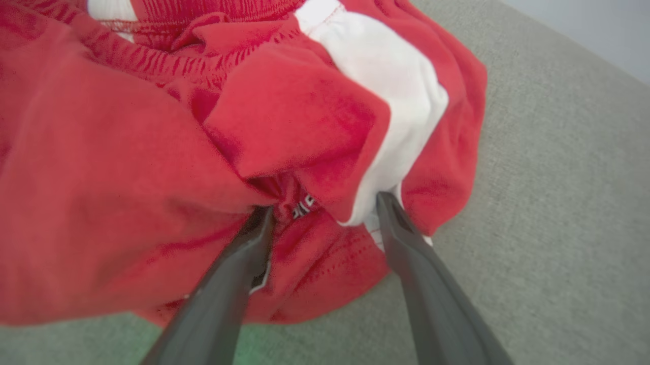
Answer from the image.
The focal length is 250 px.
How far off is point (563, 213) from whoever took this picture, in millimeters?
about 94 mm
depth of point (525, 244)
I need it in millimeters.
about 88 mm
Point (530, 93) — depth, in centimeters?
about 11.5 cm
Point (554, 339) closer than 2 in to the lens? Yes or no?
no
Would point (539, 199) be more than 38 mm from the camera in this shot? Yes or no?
yes
